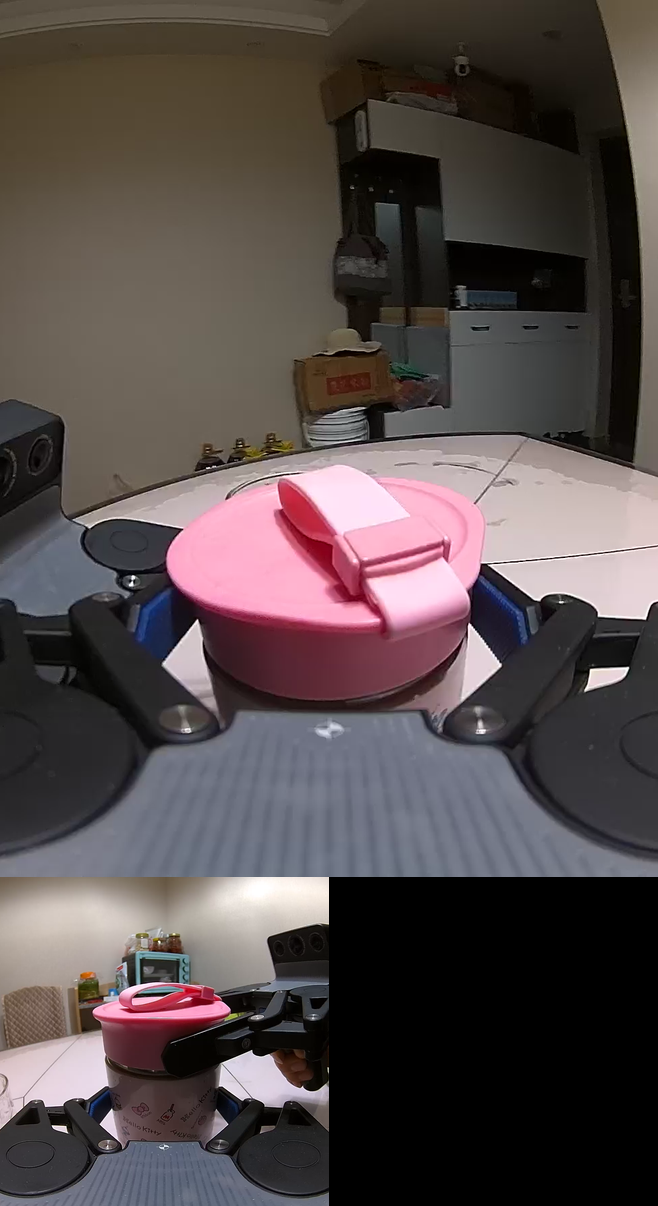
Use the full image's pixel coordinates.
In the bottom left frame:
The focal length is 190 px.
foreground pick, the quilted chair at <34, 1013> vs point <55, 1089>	Point <55, 1089>.
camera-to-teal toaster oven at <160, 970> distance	126.7 centimeters.
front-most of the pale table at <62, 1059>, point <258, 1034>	Point <258, 1034>.
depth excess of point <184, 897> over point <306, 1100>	99.9 centimeters.
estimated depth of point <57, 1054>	40.8 centimeters.
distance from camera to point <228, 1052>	9.1 centimeters.
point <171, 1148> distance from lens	6.1 centimeters.
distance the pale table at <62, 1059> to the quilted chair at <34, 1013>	82.1 centimeters.
